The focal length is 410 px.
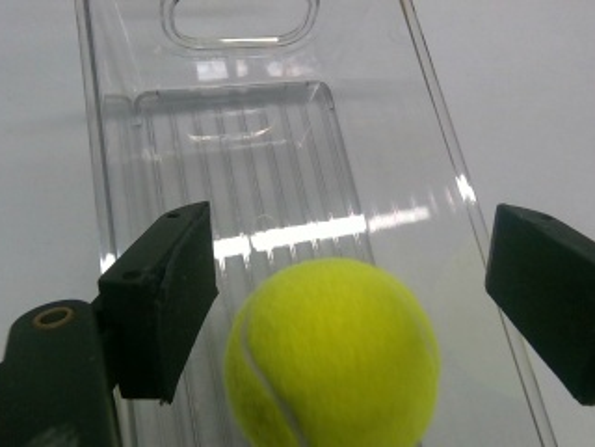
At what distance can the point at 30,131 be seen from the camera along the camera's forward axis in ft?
0.578

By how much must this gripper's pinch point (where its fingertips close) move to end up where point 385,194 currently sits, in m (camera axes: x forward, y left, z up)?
(0.086, -0.030, 0.016)

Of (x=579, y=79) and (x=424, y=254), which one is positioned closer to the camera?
(x=424, y=254)

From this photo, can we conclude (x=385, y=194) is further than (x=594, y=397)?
Yes

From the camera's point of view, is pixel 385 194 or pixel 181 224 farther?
pixel 385 194

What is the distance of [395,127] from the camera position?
0.208m

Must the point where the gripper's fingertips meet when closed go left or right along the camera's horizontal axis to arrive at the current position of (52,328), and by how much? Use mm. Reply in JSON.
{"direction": "left", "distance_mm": 52}

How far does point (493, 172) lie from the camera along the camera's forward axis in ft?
0.696

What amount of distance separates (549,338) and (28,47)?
22.8cm

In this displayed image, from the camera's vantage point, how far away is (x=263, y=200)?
0.602ft

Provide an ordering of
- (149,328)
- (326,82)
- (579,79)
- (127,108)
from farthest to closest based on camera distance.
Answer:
1. (579,79)
2. (326,82)
3. (127,108)
4. (149,328)

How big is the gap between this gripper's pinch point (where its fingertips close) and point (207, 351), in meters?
0.089

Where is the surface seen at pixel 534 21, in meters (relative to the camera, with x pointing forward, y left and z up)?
(0.247, -0.149, 0.127)

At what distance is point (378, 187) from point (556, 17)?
0.179 metres

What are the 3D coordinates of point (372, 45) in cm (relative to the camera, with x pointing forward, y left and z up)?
(21.9, -4.1, 9.7)

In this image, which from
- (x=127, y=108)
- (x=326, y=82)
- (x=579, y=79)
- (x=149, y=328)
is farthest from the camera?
(x=579, y=79)

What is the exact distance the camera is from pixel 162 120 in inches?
7.27

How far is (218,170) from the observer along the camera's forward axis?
0.183m

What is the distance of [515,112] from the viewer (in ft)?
0.740

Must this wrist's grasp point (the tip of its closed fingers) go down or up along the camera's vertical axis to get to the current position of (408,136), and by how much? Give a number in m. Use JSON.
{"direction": "up", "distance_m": 0.047}

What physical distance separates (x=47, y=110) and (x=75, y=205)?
46 mm

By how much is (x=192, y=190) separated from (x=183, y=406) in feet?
0.290

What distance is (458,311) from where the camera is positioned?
0.613 ft

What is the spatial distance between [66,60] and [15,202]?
7.0cm

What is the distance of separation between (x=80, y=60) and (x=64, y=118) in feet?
0.098

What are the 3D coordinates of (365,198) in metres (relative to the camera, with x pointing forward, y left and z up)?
(0.195, -0.033, 0.012)

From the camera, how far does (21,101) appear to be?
0.179m
